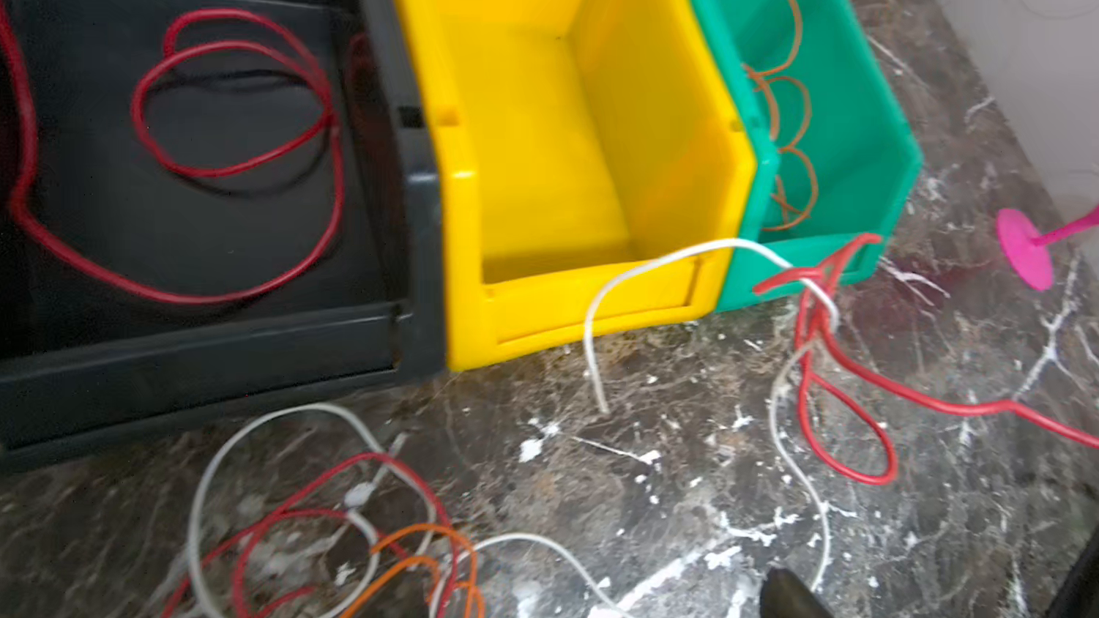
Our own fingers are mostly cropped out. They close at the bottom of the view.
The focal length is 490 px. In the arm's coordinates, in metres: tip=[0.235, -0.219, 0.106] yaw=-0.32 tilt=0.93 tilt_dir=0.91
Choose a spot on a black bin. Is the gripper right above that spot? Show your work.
Black bin: at (45, 367)
Going straight down, the gripper lands at: (480, 569)
Error right in the image ≈ -0.114 m
Error up in the image ≈ 0.043 m
Image right, in the arm's axes = (cos(yaw), sin(yaw)) = (cos(-0.32), sin(-0.32)) = (0.949, -0.315)
Image up, in the arm's axes = (-sin(yaw), cos(yaw)) = (0.315, 0.949)
Move = error right × image right + error up × image up = -0.114 × (0.949, -0.315) + 0.043 × (0.315, 0.949) = (-0.095, 0.077) m
Target = tip + move = (0.235, -0.219) + (-0.095, 0.077) = (0.140, -0.142) m
Length of the move = √((-0.095)² + 0.077²) = 0.122 m
Lined up (within 0.02 m)? 0.122 ≥ 0.02, so no
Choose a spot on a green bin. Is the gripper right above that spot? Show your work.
Green bin: at (860, 148)
Going straight down, the gripper lands at: (480, 569)
Error right in the image ≈ 0.171 m
Error up in the image ≈ 0.188 m
Image right, in the arm's axes = (cos(yaw), sin(yaw)) = (cos(-0.32), sin(-0.32)) = (0.949, -0.315)
Image up, in the arm's axes = (-sin(yaw), cos(yaw)) = (0.315, 0.949)
Move = error right × image right + error up × image up = 0.171 × (0.949, -0.315) + 0.188 × (0.315, 0.949) = (0.221, 0.125) m
Target = tip + move = (0.235, -0.219) + (0.221, 0.125) = (0.456, -0.094) m
Length of the move = √(0.221² + 0.125²) = 0.254 m
Lined up (within 0.02 m)? 0.254 ≥ 0.02, so no
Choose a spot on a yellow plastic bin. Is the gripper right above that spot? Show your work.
Yellow plastic bin: at (597, 160)
Going straight down, the gripper lands at: (480, 569)
Error right in the image ≈ 0.043 m
Error up in the image ≈ 0.180 m
Image right, in the arm's axes = (cos(yaw), sin(yaw)) = (cos(-0.32), sin(-0.32)) = (0.949, -0.315)
Image up, in the arm's axes = (-sin(yaw), cos(yaw)) = (0.315, 0.949)
Move = error right × image right + error up × image up = 0.043 × (0.949, -0.315) + 0.180 × (0.315, 0.949) = (0.098, 0.157) m
Target = tip + move = (0.235, -0.219) + (0.098, 0.157) = (0.333, -0.062) m
Length of the move = √(0.098² + 0.157²) = 0.185 m
Lined up (within 0.02 m)? 0.185 ≥ 0.02, so no
